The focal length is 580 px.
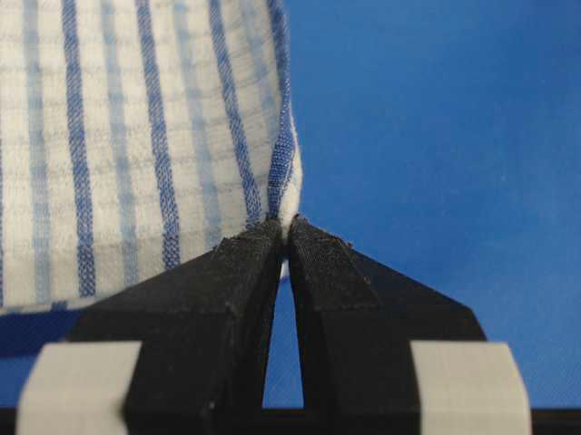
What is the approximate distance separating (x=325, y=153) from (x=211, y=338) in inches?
6.03

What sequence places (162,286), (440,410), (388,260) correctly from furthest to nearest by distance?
(388,260)
(162,286)
(440,410)

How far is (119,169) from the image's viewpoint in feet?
0.672

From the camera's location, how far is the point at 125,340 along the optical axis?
0.285 ft

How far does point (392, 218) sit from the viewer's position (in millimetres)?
232

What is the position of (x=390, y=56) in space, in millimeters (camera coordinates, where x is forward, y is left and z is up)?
(260, -50, 71)

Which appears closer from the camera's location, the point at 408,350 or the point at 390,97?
the point at 408,350

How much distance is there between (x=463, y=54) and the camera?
0.900 ft

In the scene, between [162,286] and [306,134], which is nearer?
[162,286]

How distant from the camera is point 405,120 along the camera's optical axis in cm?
25.1

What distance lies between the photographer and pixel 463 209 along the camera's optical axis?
24.5cm

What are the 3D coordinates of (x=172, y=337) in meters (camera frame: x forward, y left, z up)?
(0.089, 0.016, -0.019)

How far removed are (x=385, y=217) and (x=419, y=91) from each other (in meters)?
0.066

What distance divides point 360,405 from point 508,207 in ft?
0.663

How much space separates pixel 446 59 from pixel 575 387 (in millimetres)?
154

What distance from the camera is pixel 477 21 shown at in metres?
0.285

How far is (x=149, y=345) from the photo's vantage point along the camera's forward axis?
3.41 inches

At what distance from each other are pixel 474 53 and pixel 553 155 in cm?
6.1

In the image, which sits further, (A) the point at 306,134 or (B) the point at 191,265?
(A) the point at 306,134

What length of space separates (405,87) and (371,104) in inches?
0.82

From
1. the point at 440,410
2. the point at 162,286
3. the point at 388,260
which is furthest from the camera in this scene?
the point at 388,260

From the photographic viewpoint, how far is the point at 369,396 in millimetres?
75

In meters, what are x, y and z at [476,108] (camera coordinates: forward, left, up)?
(0.266, -0.090, 0.049)
